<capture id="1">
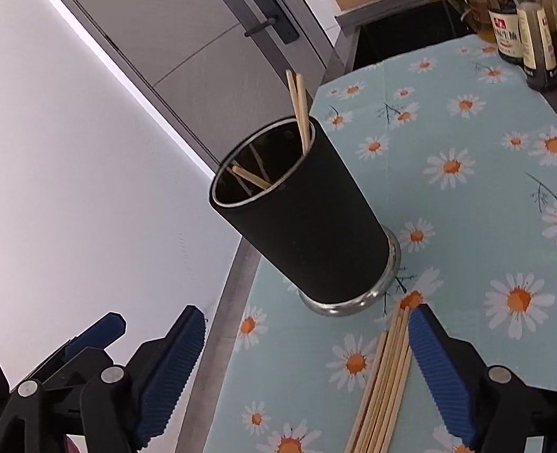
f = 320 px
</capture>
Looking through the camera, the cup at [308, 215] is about 23.2 cm away.
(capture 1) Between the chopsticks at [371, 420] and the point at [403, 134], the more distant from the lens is the point at [403, 134].
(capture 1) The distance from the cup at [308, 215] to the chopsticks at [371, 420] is 17.5 cm.
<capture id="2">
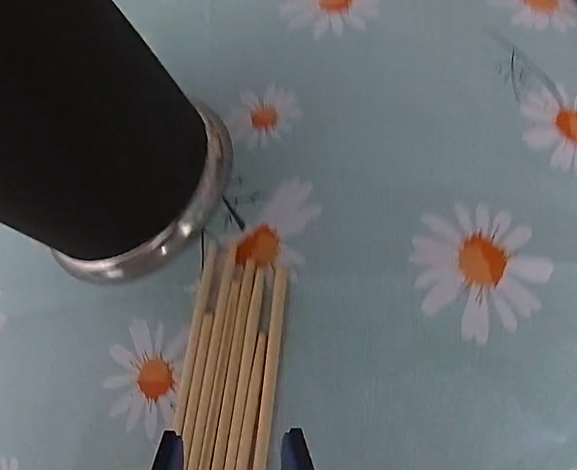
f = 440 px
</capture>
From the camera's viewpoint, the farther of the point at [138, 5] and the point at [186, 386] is the point at [138, 5].
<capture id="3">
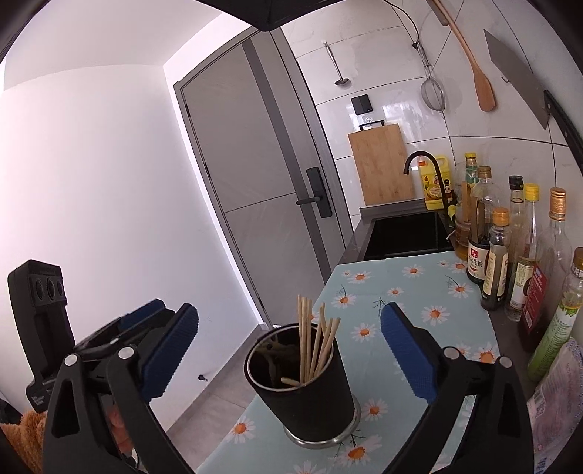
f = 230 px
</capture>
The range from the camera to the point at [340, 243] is 128.5 cm.
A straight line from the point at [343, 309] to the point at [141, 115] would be 165.2 cm long.
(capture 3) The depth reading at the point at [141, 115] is 114.2 cm.
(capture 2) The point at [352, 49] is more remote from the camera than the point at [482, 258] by 6.1 cm.
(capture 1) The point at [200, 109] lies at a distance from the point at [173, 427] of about 153.8 cm.
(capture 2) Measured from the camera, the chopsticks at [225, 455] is 16.6 cm away.
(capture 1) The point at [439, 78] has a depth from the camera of 46.1 cm.
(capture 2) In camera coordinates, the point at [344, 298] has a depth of 18.3 cm.
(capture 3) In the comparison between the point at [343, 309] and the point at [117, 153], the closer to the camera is the point at [343, 309].
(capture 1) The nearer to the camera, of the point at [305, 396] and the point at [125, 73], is the point at [305, 396].
